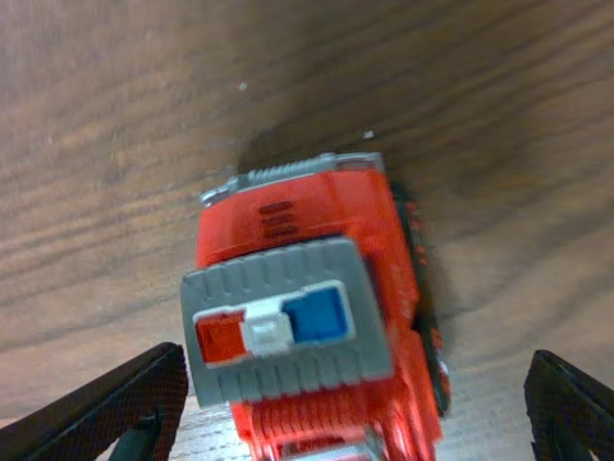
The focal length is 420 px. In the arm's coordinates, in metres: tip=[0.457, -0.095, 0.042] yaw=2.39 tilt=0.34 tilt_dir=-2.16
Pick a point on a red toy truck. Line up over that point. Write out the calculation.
Red toy truck: pixel (312, 337)
Spot straight below the gripper: (349, 381)
Offset right in the picture ≈ -0.008 m
Offset up in the picture ≈ 0.010 m
Picture right, in the arm's axes = (cos(yaw), sin(yaw)) = (cos(2.39), sin(2.39)) = (-0.731, 0.683)
Picture up, in the arm's axes = (-sin(yaw), cos(yaw)) = (-0.683, -0.731)
Move = offset right × picture right + offset up × picture up = -0.008 × (-0.731, 0.683) + 0.010 × (-0.683, -0.731) = (-0.001, -0.013) m
New position = tip + move = (0.457, -0.095) + (-0.001, -0.013) = (0.456, -0.108) m
Distance to move = √((-0.001)² + (-0.013)²) = 0.013 m
Lined up before moving (within 0.02 m)? 0.013 < 0.02, so yes
